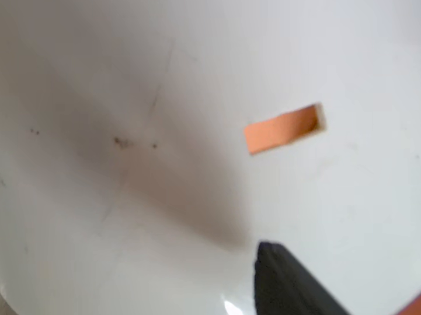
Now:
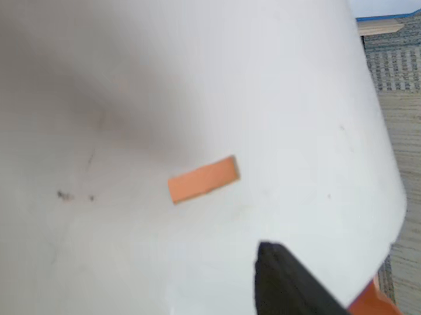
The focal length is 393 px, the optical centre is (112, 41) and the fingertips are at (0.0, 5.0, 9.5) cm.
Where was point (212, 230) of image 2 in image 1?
[292, 187]
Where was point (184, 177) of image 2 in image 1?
[262, 125]
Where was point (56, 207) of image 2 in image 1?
[111, 155]
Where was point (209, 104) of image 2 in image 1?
[289, 45]
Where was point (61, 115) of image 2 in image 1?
[119, 53]
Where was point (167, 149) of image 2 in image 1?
[243, 92]
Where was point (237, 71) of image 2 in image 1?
[321, 10]
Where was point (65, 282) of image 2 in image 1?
[118, 241]
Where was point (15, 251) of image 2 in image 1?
[60, 206]
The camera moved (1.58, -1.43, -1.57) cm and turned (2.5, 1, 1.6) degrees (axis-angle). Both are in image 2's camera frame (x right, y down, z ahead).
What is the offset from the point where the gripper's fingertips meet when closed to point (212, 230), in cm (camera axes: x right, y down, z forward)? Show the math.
Match in image 1: (292, 187)
Lens distortion: small
Corrected for the turn = (292, 187) rotated by (-2.5, -1, -1.6) degrees = (291, 201)
Parallax in x = 291 - 212 = 79 px
Pixels from centre = 291 - 112 = 179 px
Depth = (focal length * move right - pixels from centre * move ahead) / parallax = (393 * 1.58 - 179 * (-1.57)) / 79 = (620.94 - (-281.03)) / 79 = 901.97 / 79 = 11.4 cm
Right of the camera ≈ 2.9 cm
Down from the camera ≈ 5.2 cm
Offset = (right, down, depth) - fingertips = (2.9, 5.2, 11.4) - (0.0, 5.0, 9.5) = (2.9, 0.2, 1.9) cm
Between the fingers? no
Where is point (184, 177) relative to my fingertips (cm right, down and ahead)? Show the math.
Match in image 1: (262, 125)
Lens distortion: small
Corrected for the turn = (262, 125) rotated by (-2.5, -1, -1.6) degrees = (258, 138)
Parallax in x = 258 - 184 = 74 px
Pixels from centre = 258 - 112 = 146 px
Depth = (focal length * move right - pixels from centre * move ahead) / parallax = (393 * 1.58 - 146 * (-1.57)) / 74 = (620.94 - (-229.22)) / 74 = 850.16 / 74 = 11.5 cm
Right of the camera ≈ 2.1 cm
Down from the camera ≈ 3.8 cm
Offset = (right, down, depth) - fingertips = (2.1, 3.8, 11.5) - (0.0, 5.0, 9.5) = (2.1, -1.2, 2.0) cm
Between the fingers? no
